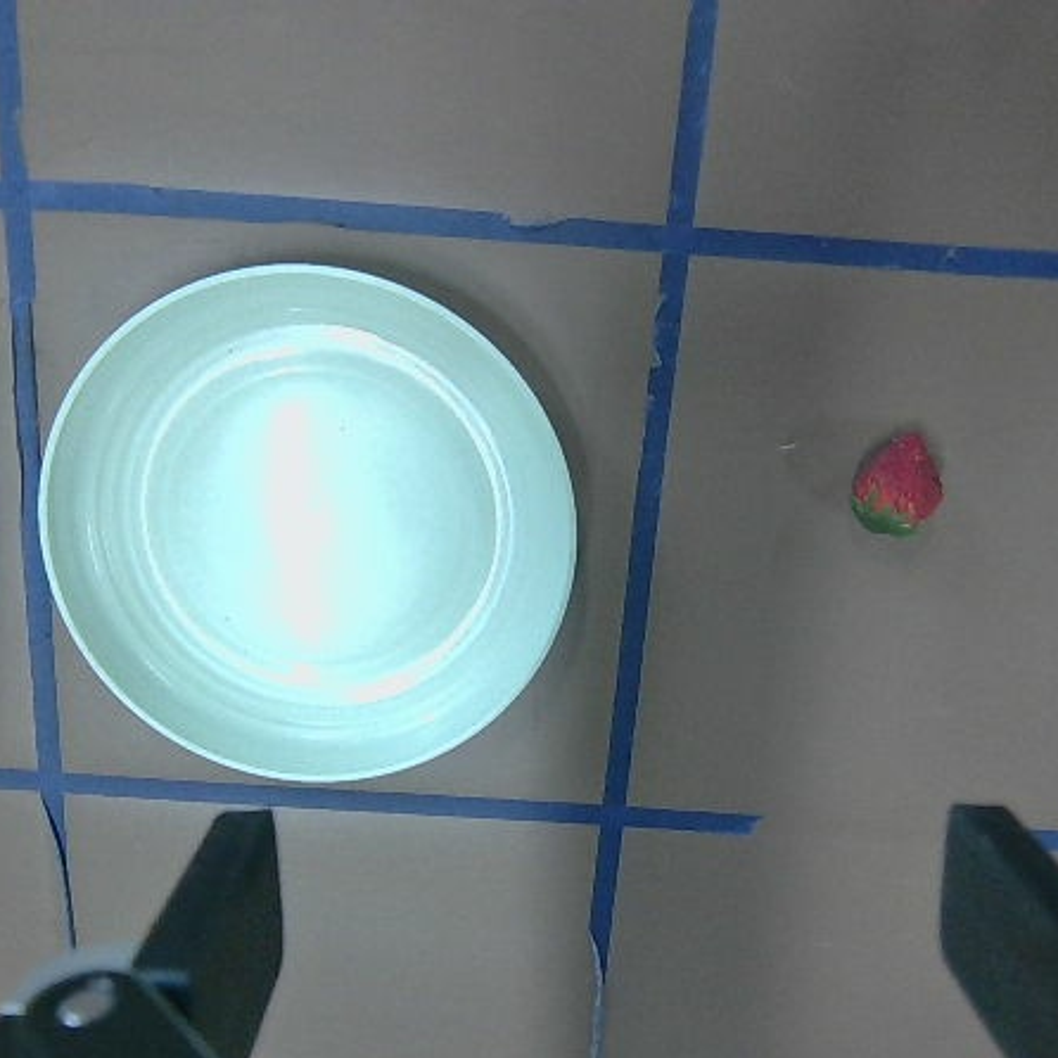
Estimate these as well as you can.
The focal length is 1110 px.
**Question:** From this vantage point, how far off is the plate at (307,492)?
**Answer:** 421 millimetres

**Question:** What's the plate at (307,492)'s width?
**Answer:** 195 millimetres

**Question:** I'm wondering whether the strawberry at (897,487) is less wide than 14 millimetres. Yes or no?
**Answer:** No

